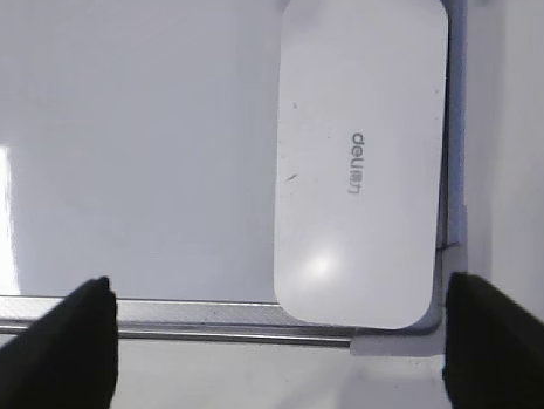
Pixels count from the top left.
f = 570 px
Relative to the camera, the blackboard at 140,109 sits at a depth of 10.3 inches.
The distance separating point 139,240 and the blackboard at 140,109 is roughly 2.4 inches.
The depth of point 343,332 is 10.0 inches.
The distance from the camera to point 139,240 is 10.7 inches.
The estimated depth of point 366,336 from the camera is 9.9 inches.
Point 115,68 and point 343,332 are 6.2 inches apart.
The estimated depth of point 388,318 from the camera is 8.9 inches.
